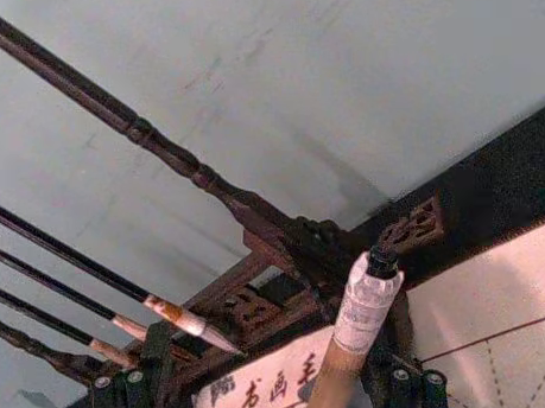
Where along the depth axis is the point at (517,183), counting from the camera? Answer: Maybe 30 centimeters.
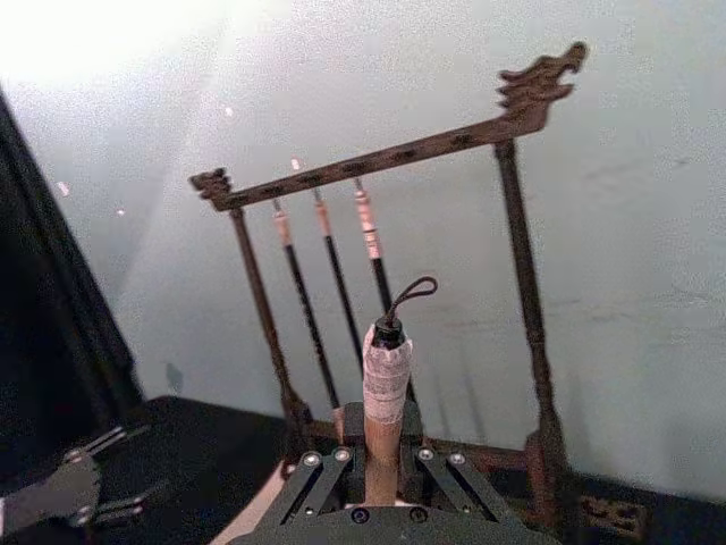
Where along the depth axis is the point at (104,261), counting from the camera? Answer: Maybe 87 centimeters.
